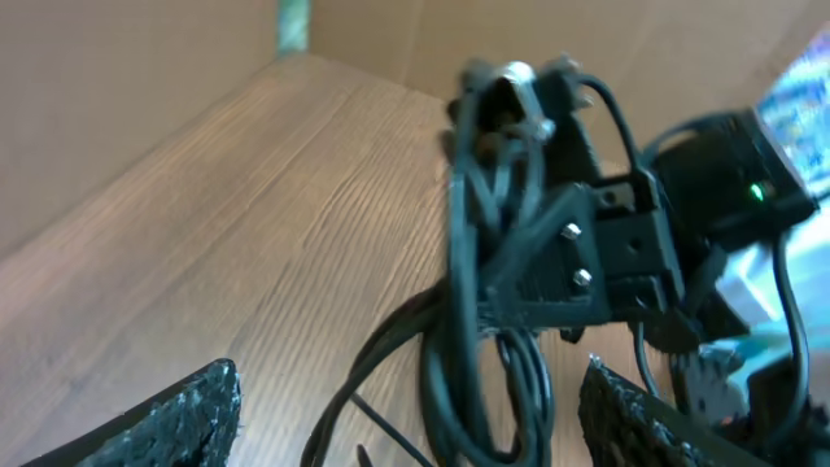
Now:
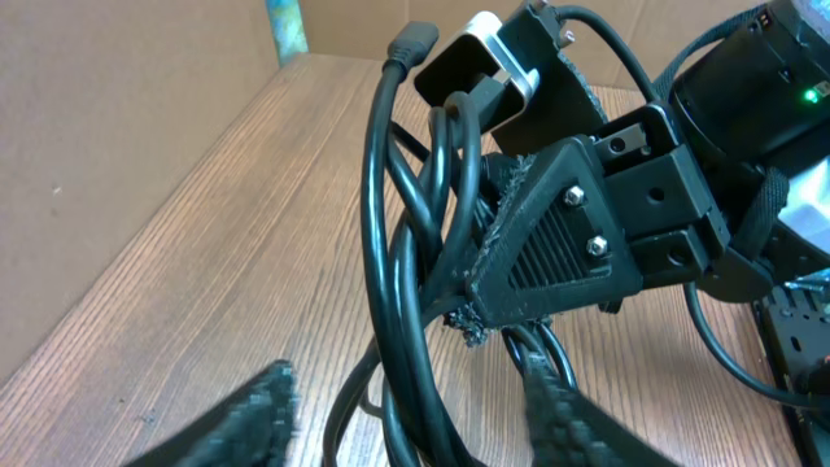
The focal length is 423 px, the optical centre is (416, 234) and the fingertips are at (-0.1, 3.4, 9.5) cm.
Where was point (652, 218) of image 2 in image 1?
[628, 263]
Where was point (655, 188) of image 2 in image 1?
[635, 239]
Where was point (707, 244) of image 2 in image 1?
[667, 293]
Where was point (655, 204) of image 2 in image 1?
[633, 252]
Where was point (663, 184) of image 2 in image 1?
[642, 237]
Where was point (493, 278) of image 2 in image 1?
[505, 285]
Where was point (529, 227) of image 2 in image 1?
[535, 250]
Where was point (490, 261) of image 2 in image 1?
[504, 270]
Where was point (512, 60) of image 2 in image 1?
[538, 107]
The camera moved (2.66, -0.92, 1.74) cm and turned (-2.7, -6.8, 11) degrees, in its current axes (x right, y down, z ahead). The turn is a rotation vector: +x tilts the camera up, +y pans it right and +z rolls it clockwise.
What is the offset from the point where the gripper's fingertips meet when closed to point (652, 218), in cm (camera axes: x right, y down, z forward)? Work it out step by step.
Same point in image 1: (628, 263)
Lens distortion: small
With the camera's turn undone = (628, 263) rotated by (2.7, 6.8, -11) degrees = (695, 196)
Parallax in x = 695 − 652 = 43 px
Pixels from centre = 695 − 416 = 279 px
Depth = (focal length × move right − pixels from centre × move ahead) ÷ parallax = (423 × 2.66 − 279 × 1.74) ÷ 43 = (1125.18 − 485.46) ÷ 43 = 639.72 ÷ 43 = 14.9 cm
Right of the camera = (x − centre x) × depth ÷ focal length = (652 − 416) × 14.9 ÷ 423 = 8.3 cm
Down from the camera = (y − centre y) × depth ÷ focal length = (218 − 234) × 14.9 ÷ 423 = -0.6 cm
From the fingertips = (right, down, depth) − fingertips = (8.3, -0.6, 14.9) − (-0.1, 3.4, 9.5) = (8.4, -4.0, 5.4) cm
Between the fingers? no
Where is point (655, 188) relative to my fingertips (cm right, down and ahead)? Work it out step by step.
Same point in image 1: (635, 239)
Lens distortion: small
With the camera's turn undone = (635, 239) rotated by (2.7, 6.8, -11) degrees = (698, 169)
Parallax in x = 698 − 655 = 43 px
Pixels from centre = 698 − 416 = 282 px
Depth = (focal length × move right − pixels from centre × move ahead) ÷ parallax = (423 × 2.66 − 282 × 1.74) ÷ 43 = (1125.18 − 490.68) ÷ 43 = 634.5 ÷ 43 = 14.8 cm
Right of the camera = (x − centre x) × depth ÷ focal length = (655 − 416) × 14.8 ÷ 423 = 8.4 cm
Down from the camera = (y − centre y) × depth ÷ focal length = (188 − 234) × 14.8 ÷ 423 = -1.6 cm
From the fingertips = (right, down, depth) − fingertips = (8.4, -1.6, 14.8) − (-0.1, 3.4, 9.5) = (8.5, -5.0, 5.3) cm
Between the fingers? no
